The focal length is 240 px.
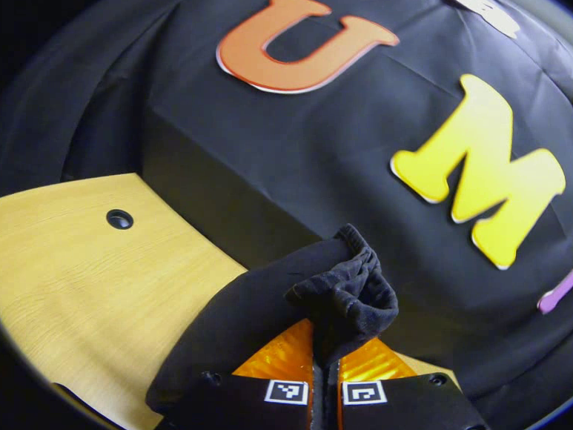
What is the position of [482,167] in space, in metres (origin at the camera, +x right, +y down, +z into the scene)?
(0.332, -0.098, 0.297)

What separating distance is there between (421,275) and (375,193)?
199 mm

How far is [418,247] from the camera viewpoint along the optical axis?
0.358 m

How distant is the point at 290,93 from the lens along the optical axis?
1.134 ft

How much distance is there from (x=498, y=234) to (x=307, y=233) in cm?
36.9

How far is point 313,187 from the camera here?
37.0cm

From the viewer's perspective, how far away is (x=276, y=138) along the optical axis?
36.7cm

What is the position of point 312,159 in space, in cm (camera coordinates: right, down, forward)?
(3.9, -10.0, 36.1)

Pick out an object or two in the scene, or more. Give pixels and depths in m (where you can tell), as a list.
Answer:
- bunched jeans (305, 290)
- booth wall (319, 143): 0.354 m

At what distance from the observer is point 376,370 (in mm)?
74

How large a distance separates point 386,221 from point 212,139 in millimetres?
340

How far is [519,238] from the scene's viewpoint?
0.300 metres

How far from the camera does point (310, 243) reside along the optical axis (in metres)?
0.398

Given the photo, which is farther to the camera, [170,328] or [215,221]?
[215,221]

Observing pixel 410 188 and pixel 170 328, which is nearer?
pixel 170 328

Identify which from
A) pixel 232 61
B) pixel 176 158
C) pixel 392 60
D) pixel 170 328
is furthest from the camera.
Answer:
pixel 176 158

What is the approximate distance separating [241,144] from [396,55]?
1.074 ft

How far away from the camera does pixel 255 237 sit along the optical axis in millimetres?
433
